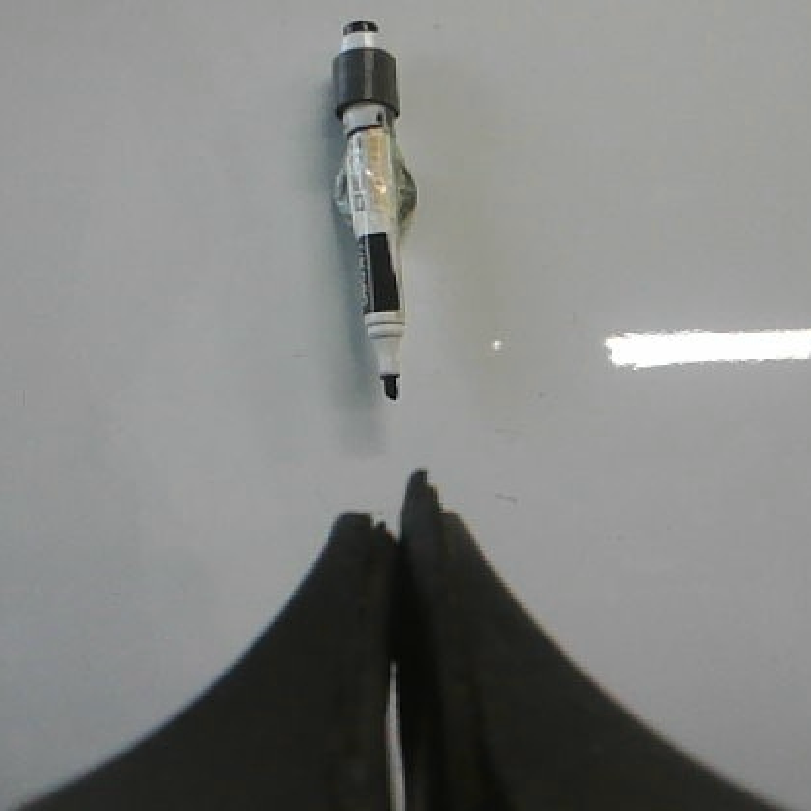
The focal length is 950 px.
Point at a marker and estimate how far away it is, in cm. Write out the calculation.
Location: (377, 195)
Opposite edges: (373, 23), (379, 372)
Apparent span = sqrt((379 - 373)^2 + (372 - 23)^2) = 349 px
Actual span: about 12.7 cm
Distance = focal length * actual span / apparent span = 950 * 12.7 / 349 = 34.6 cm
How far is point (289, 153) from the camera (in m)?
0.369
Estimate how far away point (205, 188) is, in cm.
36.9
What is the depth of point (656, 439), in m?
0.355
